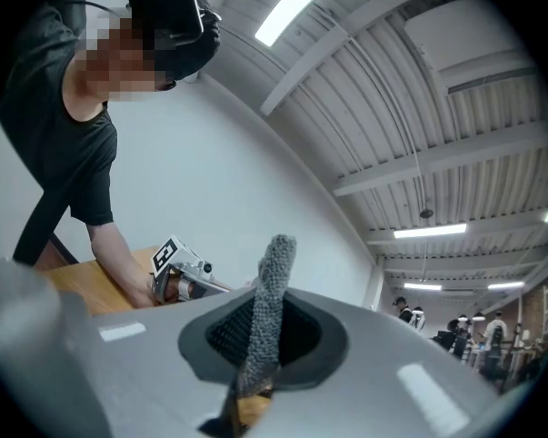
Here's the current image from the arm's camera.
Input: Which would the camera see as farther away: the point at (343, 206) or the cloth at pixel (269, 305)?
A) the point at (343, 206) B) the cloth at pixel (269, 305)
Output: A) the point at (343, 206)
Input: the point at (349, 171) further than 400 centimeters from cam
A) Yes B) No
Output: B) No
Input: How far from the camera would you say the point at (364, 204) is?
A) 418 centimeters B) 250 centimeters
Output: B) 250 centimeters
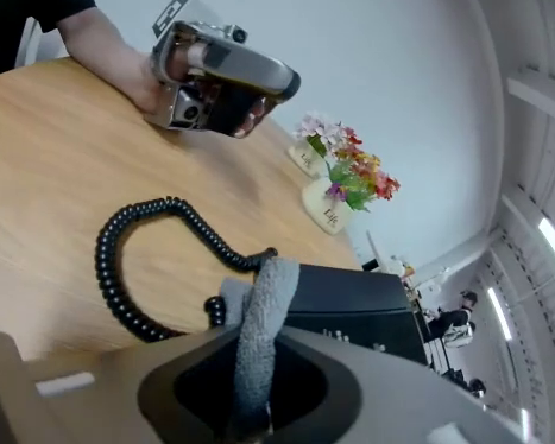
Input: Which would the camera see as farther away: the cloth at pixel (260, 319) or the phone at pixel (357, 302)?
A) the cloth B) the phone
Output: B) the phone
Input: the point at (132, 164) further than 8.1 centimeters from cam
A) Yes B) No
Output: A) Yes
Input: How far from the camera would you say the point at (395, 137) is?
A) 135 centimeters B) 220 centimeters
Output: A) 135 centimeters
